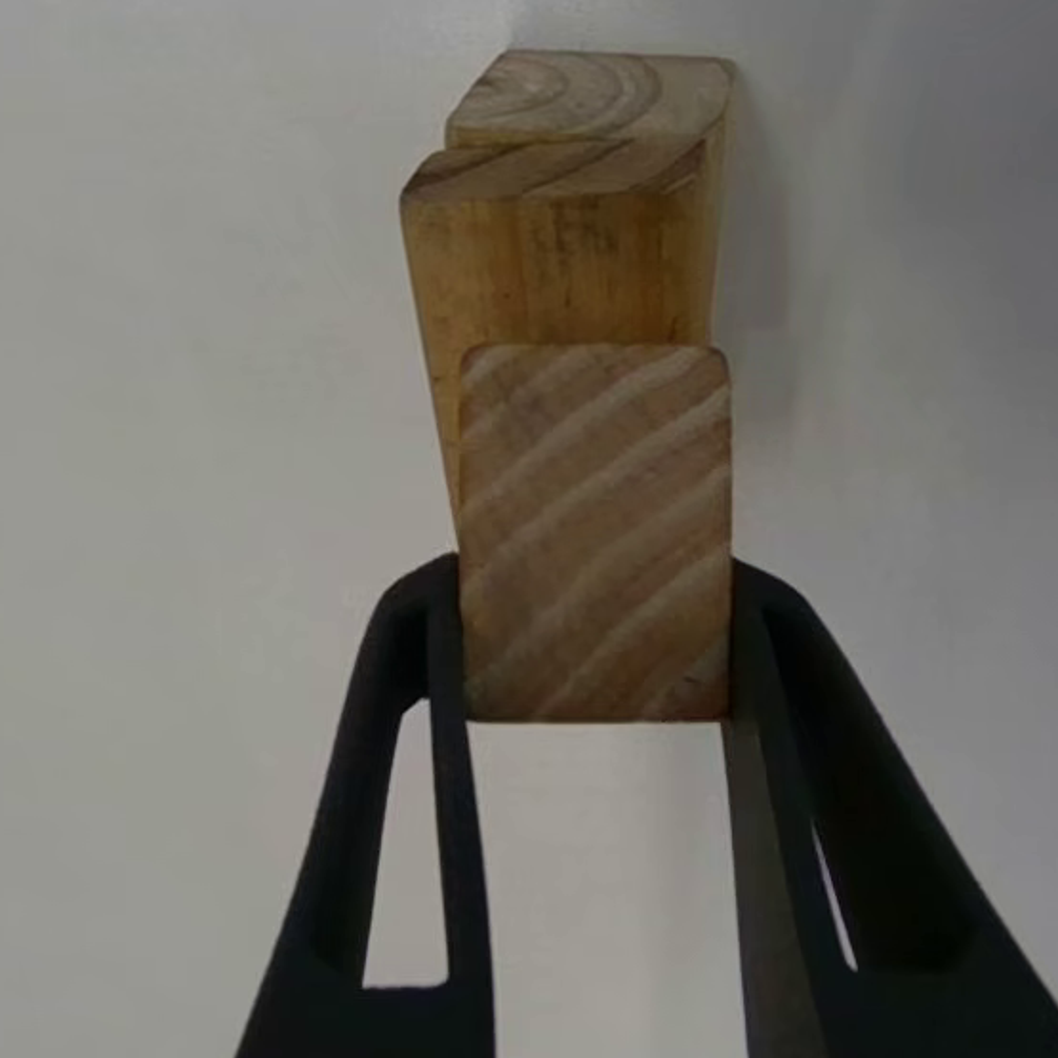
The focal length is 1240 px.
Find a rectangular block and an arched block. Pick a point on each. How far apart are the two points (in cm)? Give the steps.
Rectangular block: at (593, 521), depth: about 10.3 cm
Arched block: at (551, 237), depth: about 11.8 cm
Offset across the image: about 2.9 cm
Depth offset = 11.8 - 10.3 = 1.5 cm
Distance = sqrt(offset across the image^2 + depth offset^2) = sqrt(2.9^2 + 1.5^2) = 3.3 cm
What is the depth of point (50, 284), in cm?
19.1
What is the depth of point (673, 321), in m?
0.122
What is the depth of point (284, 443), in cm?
20.0
